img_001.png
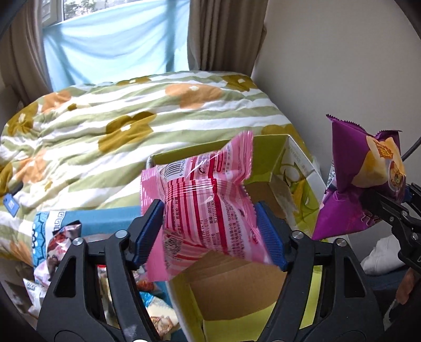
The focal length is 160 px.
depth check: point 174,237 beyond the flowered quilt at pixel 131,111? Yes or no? no
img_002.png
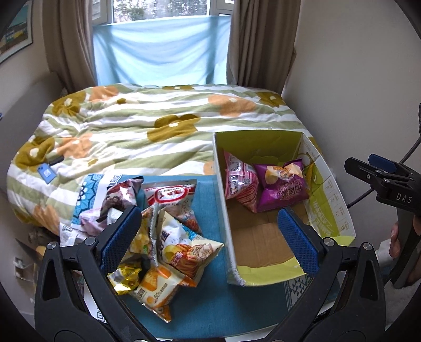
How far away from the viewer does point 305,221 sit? 35.2 cm
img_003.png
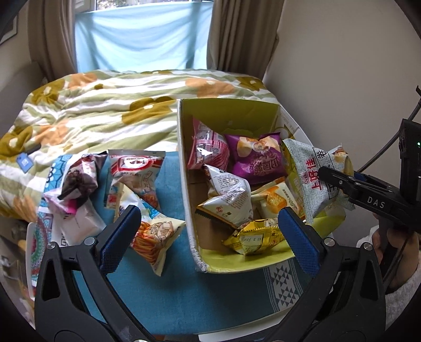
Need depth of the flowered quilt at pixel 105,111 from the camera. 76.3 cm
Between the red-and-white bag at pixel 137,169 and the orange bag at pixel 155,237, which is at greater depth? the red-and-white bag
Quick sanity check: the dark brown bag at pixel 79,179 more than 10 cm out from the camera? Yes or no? yes
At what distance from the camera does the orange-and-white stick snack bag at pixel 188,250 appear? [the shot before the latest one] 25.8 cm
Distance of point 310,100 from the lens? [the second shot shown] 92.3 cm
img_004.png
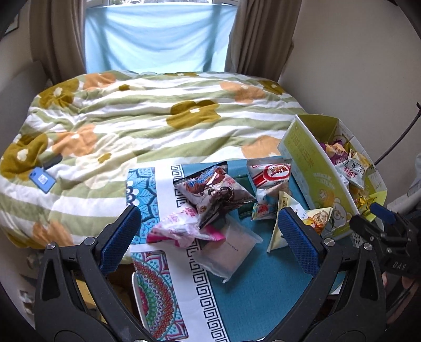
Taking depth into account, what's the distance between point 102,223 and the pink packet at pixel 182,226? 40.3 cm
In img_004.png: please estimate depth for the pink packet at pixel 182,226 24.4 cm
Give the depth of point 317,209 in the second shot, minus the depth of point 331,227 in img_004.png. 6.5 cm
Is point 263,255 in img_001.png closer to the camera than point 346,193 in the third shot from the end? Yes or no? yes
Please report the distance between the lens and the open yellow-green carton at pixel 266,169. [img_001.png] 34.1 cm
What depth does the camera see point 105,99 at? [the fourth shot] 74.3 cm
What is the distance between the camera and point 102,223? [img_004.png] 44.2 cm
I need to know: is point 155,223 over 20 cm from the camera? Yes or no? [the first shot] no
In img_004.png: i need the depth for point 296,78 112.0 cm
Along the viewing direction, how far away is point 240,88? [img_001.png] 96.7 cm
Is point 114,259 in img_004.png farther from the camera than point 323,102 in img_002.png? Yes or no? no
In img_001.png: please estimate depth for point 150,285 19.5 cm
